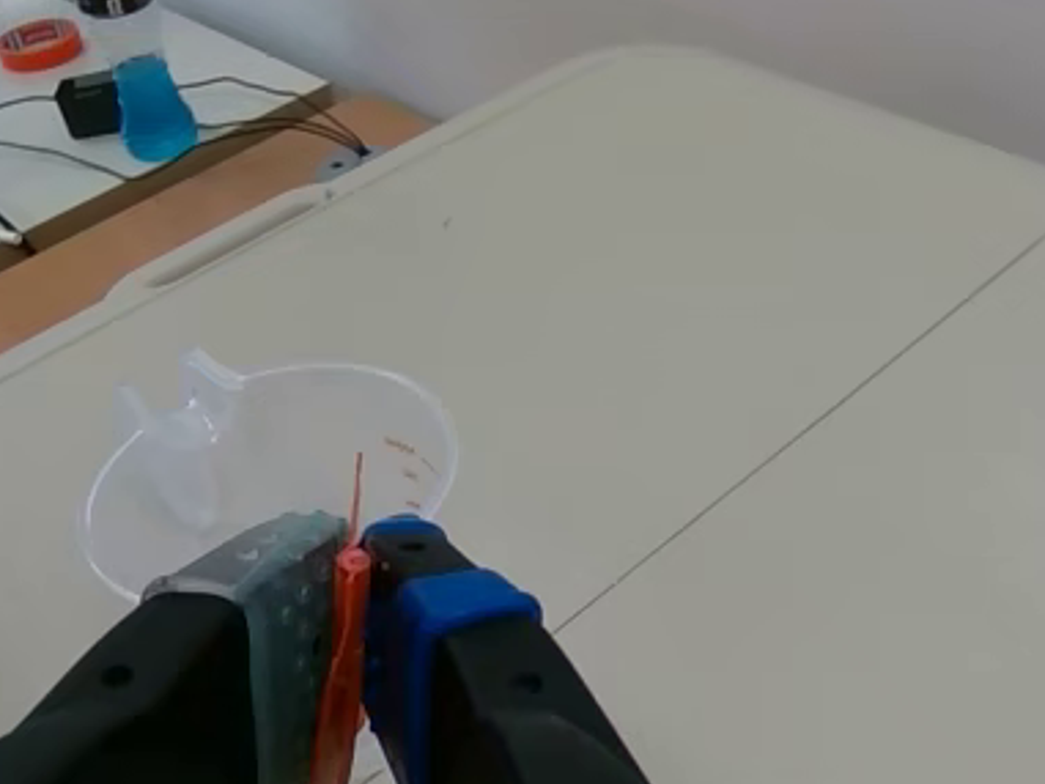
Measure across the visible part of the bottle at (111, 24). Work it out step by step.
Physical size ≈ 6.6 cm
Edges: (86, 32), (158, 12)
Size in pixels = √((158 − 86)² + (32 − 12)²) = 75 px
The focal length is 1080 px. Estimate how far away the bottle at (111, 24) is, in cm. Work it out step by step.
Depth = focal length × physical size / size in pixels = 1080 × 6.6 / 75 = 95.0 cm
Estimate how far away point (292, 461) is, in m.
0.306
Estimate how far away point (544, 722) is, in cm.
8.4
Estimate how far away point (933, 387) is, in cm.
38.8
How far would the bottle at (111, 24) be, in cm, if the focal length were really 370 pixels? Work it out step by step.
Depth = focal length × physical size / size in pixels = 370 × 6.6 / 75 = 32.6 cm
